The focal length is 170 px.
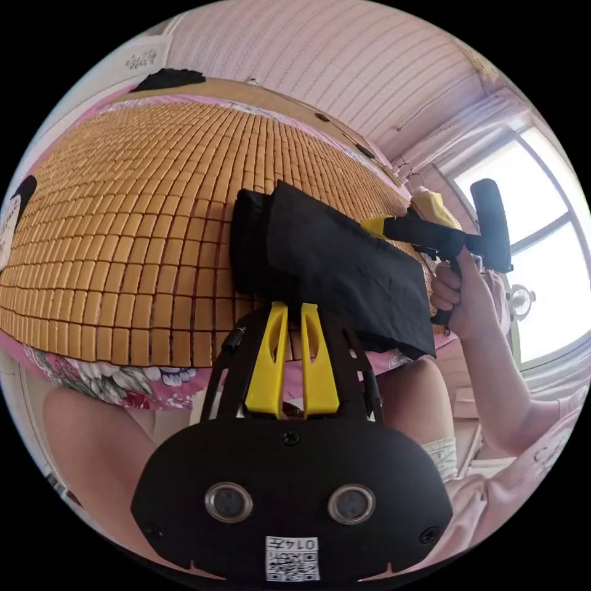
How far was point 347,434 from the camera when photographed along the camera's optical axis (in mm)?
45

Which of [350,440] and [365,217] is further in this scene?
[365,217]

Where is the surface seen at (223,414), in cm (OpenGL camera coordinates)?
(-2.9, -4.4, -5.5)

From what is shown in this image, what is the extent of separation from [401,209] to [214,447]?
1.212 meters

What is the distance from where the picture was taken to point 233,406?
5.8 cm

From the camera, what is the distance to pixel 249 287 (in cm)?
23.0

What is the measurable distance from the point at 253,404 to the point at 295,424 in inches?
0.80

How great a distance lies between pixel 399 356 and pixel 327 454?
16.52 inches

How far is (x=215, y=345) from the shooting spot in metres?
0.204

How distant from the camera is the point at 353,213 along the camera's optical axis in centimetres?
49.2

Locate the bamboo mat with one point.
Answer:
(123, 234)

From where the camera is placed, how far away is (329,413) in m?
0.060

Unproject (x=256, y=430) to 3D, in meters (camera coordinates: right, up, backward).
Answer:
(-0.014, -0.043, -0.047)

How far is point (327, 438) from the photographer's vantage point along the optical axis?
0.045 m

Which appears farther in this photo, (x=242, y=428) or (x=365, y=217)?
(x=365, y=217)

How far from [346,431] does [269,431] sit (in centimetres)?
2.5

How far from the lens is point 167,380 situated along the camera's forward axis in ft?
0.549

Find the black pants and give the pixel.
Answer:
[332,265]
